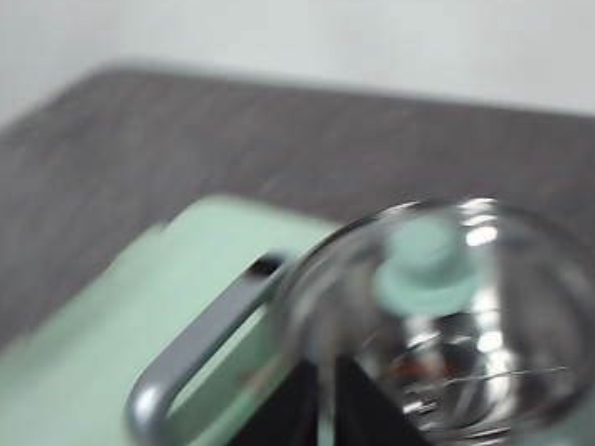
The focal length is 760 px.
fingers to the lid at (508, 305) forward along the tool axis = 26 centimetres.
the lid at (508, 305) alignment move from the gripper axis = Right: 10 centimetres; down: 13 centimetres.
